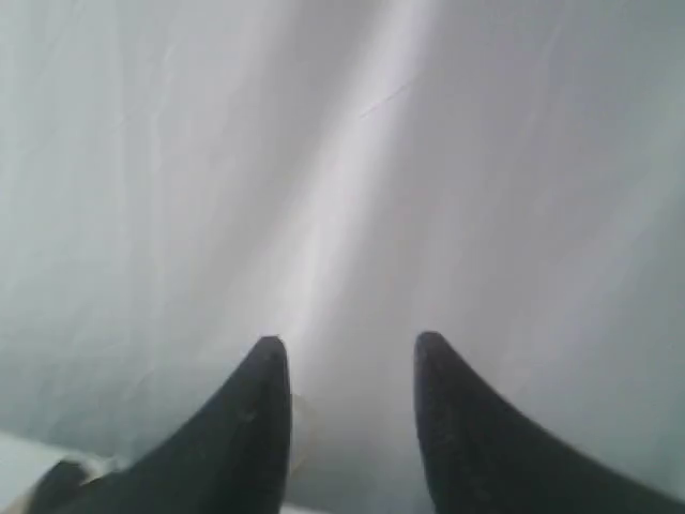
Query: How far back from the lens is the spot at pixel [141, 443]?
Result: Approx. 75.2 centimetres.
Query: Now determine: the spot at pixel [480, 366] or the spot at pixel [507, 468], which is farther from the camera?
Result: The spot at pixel [480, 366].
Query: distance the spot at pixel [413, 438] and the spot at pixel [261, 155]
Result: Approx. 40.3 centimetres.
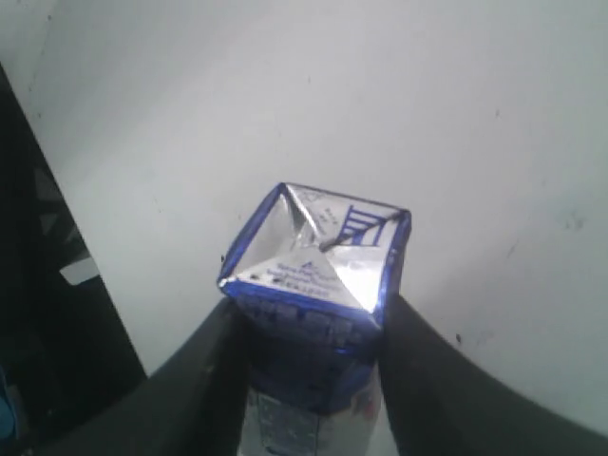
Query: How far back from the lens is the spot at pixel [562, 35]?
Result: Approx. 19.5 centimetres.
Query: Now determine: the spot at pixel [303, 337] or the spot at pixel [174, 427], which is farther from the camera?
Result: The spot at pixel [303, 337].
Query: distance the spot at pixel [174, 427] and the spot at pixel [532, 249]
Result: Approx. 17.5 centimetres.
